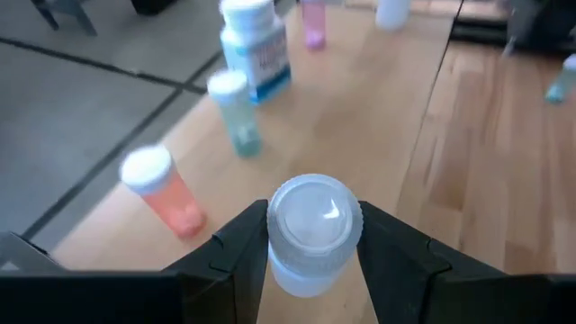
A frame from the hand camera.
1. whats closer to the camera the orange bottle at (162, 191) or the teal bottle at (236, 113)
orange bottle
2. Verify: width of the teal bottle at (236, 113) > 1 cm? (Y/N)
Y
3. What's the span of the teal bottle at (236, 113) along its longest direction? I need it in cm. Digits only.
6.8
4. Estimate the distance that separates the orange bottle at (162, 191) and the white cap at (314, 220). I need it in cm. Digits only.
9.3
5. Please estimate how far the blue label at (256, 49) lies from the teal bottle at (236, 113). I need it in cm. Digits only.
6.6
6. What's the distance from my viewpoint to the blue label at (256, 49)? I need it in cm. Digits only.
22.7
